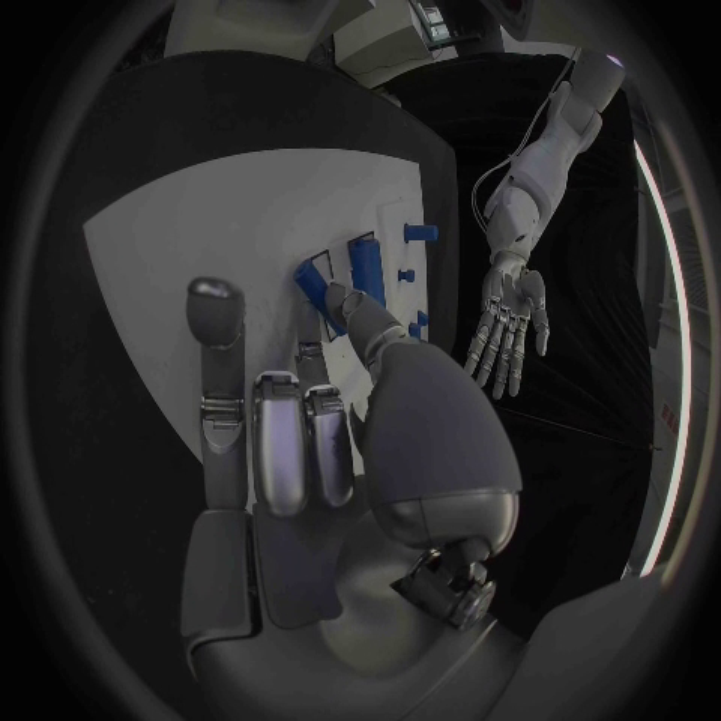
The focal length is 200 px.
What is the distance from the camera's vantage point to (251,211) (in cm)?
10.2

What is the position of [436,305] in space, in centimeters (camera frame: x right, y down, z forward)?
(18.1, -9.7, 42.9)

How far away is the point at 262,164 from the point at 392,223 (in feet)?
0.537

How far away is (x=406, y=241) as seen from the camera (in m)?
0.249

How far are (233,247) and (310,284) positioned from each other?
0.051 m

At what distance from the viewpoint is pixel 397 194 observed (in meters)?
0.225

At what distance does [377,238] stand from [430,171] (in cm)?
25.9

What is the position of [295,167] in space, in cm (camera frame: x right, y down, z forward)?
(-4.3, -11.1, 11.8)

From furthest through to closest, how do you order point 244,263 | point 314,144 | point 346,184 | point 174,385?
point 346,184 > point 314,144 > point 244,263 > point 174,385

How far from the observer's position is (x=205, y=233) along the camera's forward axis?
0.274 ft

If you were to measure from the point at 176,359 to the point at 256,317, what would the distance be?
0.170 feet

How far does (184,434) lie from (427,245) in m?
0.393

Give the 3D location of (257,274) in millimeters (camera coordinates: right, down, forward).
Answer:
(-61, -42, 113)

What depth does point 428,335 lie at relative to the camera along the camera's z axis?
409mm

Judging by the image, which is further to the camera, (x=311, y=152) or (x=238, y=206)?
(x=311, y=152)

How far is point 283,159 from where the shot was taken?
0.359 ft

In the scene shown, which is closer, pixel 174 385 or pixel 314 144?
pixel 174 385

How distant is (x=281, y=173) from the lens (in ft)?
0.365

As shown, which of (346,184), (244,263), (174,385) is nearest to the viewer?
(174,385)

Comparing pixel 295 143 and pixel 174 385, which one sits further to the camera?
pixel 295 143

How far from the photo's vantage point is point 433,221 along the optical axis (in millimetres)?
353

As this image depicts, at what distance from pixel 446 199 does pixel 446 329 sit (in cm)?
28.9

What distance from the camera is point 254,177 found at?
98 millimetres
